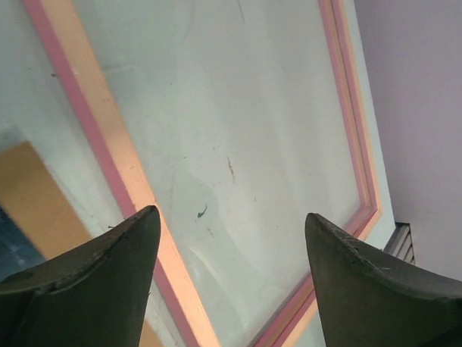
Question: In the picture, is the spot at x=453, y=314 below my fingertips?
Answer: yes

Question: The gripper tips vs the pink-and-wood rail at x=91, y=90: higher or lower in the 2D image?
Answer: lower

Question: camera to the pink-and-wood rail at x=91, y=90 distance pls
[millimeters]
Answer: 178

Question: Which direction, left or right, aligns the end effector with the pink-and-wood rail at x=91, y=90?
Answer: left

